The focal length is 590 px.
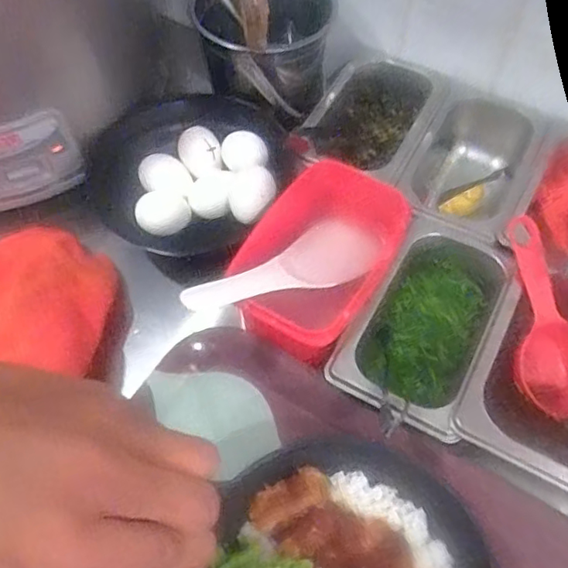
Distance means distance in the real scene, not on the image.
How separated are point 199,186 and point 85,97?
0.611 feet

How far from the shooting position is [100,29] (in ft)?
1.785

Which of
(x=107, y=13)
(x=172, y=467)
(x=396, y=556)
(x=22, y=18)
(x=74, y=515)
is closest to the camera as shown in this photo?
(x=74, y=515)

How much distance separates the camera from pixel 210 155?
0.555 meters

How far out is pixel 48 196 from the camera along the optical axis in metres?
0.560

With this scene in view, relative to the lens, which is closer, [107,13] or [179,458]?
[179,458]

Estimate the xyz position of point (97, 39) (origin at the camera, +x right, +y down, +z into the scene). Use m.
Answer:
(-0.173, -0.227, 0.551)

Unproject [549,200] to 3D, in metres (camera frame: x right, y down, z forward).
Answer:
(0.245, -0.077, 0.549)

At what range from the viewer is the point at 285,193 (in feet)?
1.636

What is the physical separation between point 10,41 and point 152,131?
14.0cm

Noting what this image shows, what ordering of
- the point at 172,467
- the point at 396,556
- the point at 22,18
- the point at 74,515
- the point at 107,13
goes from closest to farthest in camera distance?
the point at 74,515
the point at 172,467
the point at 396,556
the point at 22,18
the point at 107,13

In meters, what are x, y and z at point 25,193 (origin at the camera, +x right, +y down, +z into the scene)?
(-0.235, -0.083, 0.540)

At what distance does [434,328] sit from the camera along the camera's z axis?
498 millimetres

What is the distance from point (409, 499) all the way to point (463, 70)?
1.394 ft

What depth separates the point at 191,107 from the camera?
0.570m

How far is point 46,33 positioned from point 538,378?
0.490 metres

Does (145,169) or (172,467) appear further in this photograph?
(145,169)

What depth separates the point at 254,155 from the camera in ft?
1.759

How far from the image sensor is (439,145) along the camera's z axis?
0.610m

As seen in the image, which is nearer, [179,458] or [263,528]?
[179,458]

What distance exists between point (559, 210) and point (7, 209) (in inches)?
20.13

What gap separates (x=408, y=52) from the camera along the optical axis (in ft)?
1.982

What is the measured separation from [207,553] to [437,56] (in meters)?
0.528
